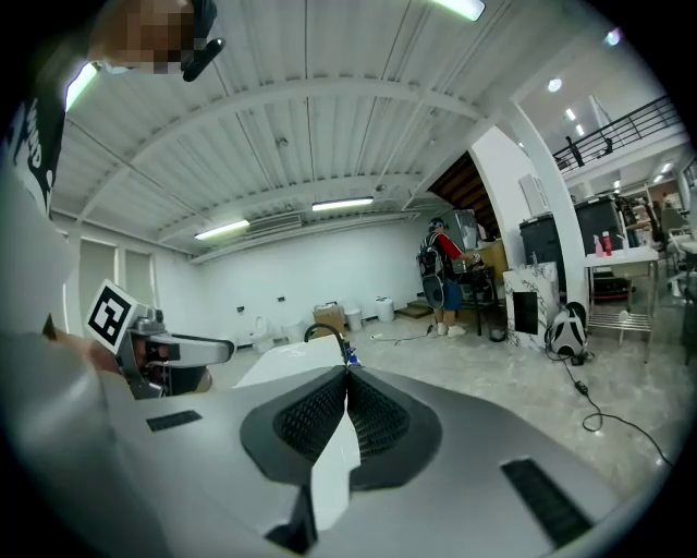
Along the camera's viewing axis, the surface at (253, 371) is 40 in out.
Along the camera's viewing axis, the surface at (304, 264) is 154 in out.
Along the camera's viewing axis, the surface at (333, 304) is 147 in out.
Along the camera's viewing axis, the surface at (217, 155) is 55 in out.
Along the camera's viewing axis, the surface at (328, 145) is 72 in out.
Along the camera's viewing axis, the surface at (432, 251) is 77 in out.
